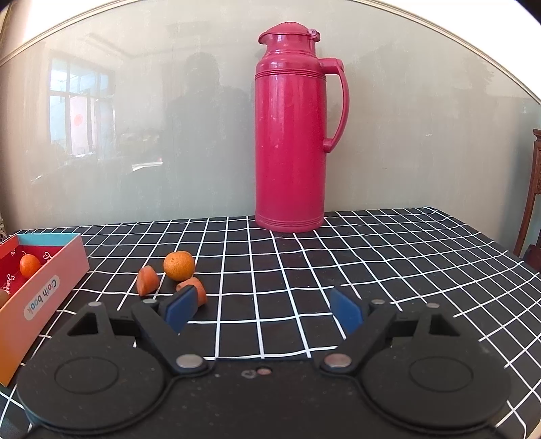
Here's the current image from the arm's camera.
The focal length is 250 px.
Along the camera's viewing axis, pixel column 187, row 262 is 28.9cm out.
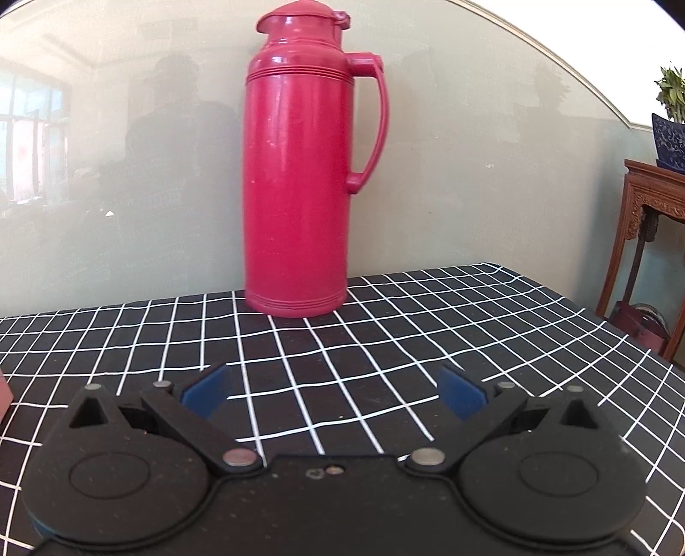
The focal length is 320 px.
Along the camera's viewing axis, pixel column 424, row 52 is 41.2cm out.
